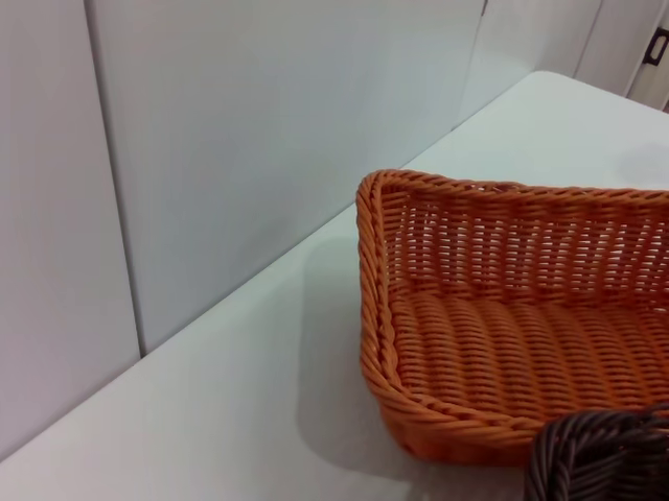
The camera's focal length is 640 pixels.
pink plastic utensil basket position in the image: No pink plastic utensil basket in view
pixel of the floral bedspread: Floral bedspread not found
